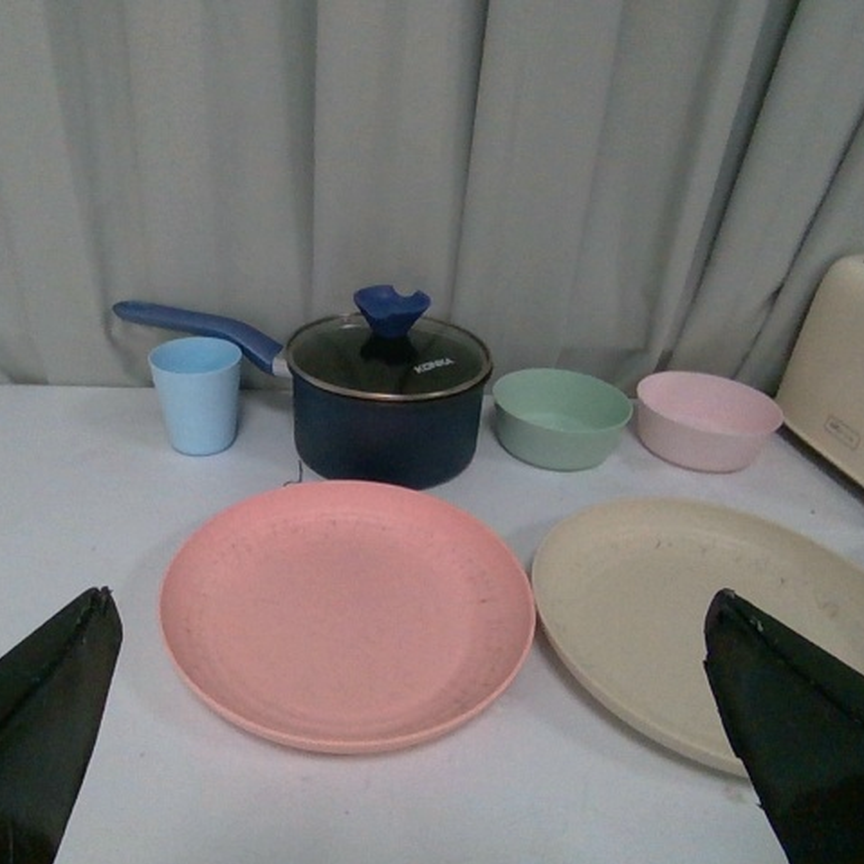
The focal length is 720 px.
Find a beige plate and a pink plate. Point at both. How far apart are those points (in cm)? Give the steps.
Beige plate: pixel (657, 614), depth ≈ 45.5 cm
Pink plate: pixel (347, 610), depth ≈ 46.0 cm
Difference in the image plane ≈ 19.7 cm
Depth difference = 46.0 - 45.5 = 0.5 cm
Distance = sqrt(difference in the image plane^2 + depth difference^2) = sqrt(19.7^2 + 0.5^2) = 19.7 cm
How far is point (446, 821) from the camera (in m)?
0.34
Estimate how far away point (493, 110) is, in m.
0.54
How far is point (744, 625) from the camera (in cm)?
9.1
